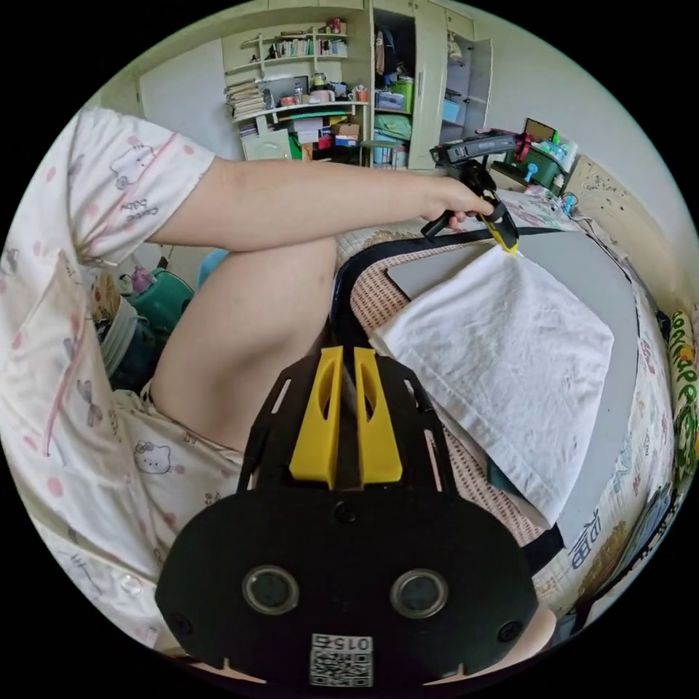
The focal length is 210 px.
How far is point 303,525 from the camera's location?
0.042 meters

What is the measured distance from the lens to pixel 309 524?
43mm

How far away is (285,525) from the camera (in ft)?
0.136
